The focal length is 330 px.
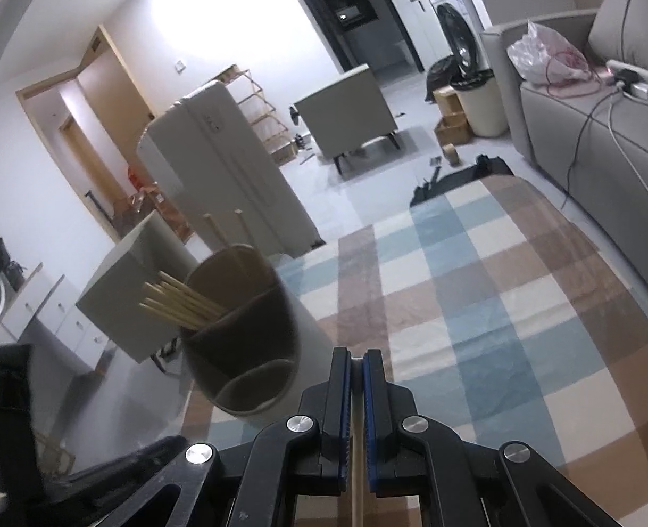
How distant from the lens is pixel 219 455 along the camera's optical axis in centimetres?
7.0

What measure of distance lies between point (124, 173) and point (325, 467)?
387.5 centimetres

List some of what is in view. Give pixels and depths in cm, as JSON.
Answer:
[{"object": "holder", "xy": [243, 324], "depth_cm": 25.7}]

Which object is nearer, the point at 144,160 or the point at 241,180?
the point at 241,180

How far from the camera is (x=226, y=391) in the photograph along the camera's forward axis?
0.24m

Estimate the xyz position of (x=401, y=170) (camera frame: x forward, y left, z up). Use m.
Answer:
(1.465, -0.358, 0.439)

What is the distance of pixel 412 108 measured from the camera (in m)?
2.15

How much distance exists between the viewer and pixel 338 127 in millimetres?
1606

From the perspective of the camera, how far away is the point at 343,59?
8.458 ft

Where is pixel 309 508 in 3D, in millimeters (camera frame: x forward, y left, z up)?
(237, 19, -219)

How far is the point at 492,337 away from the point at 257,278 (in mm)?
221

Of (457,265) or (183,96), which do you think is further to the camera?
(183,96)

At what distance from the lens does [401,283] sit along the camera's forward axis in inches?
15.69

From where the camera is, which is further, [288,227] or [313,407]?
[288,227]

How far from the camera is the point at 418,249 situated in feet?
1.40

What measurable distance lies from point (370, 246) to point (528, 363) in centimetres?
29.9

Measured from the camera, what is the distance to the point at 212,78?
242.1 cm

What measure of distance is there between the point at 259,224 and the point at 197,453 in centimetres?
101.8
